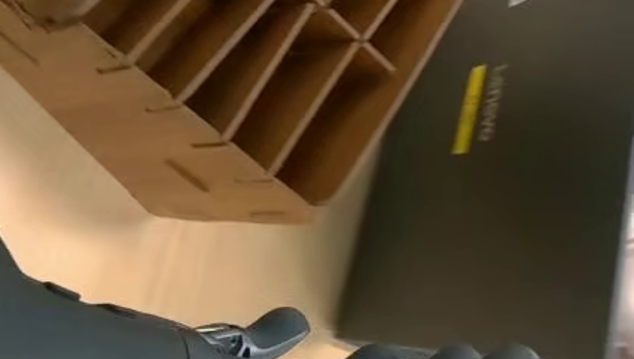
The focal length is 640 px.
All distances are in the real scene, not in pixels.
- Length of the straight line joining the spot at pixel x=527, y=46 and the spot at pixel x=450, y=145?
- 96 millimeters
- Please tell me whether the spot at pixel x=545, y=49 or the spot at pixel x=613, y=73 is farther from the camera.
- the spot at pixel x=545, y=49
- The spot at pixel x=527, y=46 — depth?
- 469 millimeters
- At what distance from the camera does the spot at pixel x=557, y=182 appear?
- 396 millimeters
